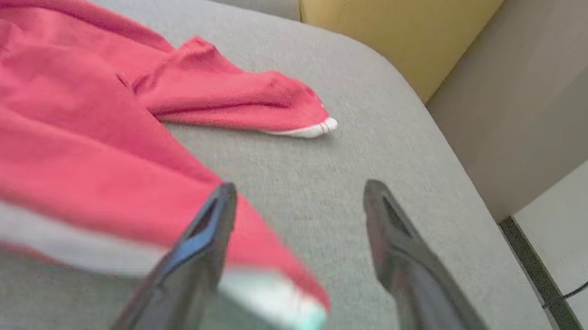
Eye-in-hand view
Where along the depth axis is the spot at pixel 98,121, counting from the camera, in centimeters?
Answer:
about 18.5 centimeters
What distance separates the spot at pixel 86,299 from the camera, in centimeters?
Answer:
about 16.1 centimeters
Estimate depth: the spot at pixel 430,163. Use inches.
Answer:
about 13.2 inches
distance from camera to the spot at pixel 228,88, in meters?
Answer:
about 0.260 meters
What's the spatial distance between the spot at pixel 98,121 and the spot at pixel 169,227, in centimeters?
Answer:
about 7.4 centimeters
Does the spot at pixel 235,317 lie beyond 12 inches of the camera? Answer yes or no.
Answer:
no
